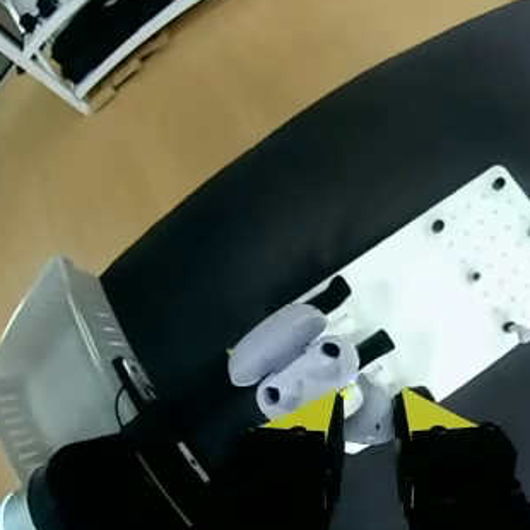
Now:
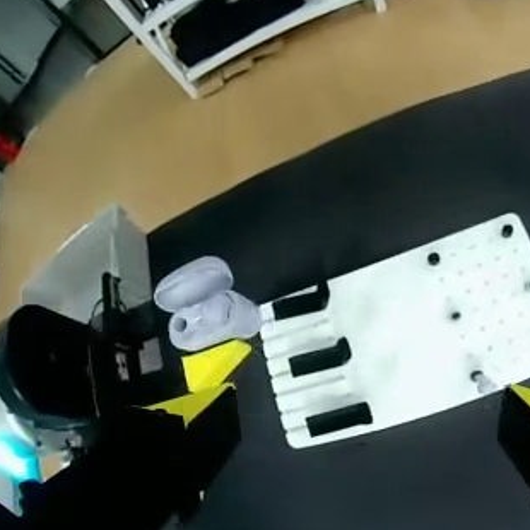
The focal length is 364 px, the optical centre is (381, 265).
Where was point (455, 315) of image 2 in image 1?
[474, 275]
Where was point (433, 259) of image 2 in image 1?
[437, 226]
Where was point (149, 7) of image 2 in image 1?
[27, 31]
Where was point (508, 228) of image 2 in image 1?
[499, 180]
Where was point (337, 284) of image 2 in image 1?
[348, 275]
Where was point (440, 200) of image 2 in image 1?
[424, 165]
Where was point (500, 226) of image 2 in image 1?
[490, 180]
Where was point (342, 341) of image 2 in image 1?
[379, 333]
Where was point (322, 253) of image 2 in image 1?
[315, 248]
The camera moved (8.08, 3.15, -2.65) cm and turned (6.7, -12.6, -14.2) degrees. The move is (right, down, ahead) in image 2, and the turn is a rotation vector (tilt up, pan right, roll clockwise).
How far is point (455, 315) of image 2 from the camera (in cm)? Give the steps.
In image 1: (474, 275)
Lens distortion: small
With the camera's turn undone = (474, 275) rotated by (-6.7, 12.6, 14.2) degrees = (556, 356)
Disparity in x = 556 - 455 = 101 px
Pixels from centre = 556 - 381 = 175 px
Depth = (focal length · move right - pixels from centre · move ahead) / disparity = (364 · 8.08 - 175 · (-2.65)) / 101 = (2941.12 - (-463.75)) / 101 = 3404.87 / 101 = 33.7 cm
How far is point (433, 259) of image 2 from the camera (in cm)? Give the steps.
In image 1: (437, 226)
Lens distortion: small
With the camera's turn undone = (437, 226) rotated by (-6.7, 12.6, 14.2) degrees = (525, 293)
Disparity in x = 525 - 433 = 92 px
Pixels from centre = 525 - 381 = 144 px
Depth = (focal length · move right - pixels from centre · move ahead) / disparity = (364 · 8.08 - 144 · (-2.65)) / 92 = (2941.12 - (-381.6)) / 92 = 3322.72 / 92 = 36.1 cm
